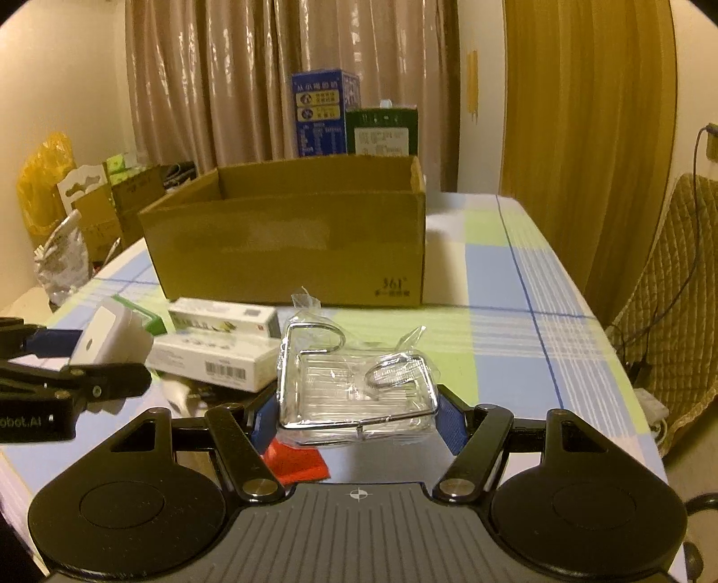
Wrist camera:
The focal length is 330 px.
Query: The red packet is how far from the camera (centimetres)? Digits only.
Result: 20.5
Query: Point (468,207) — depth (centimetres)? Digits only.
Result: 63.0
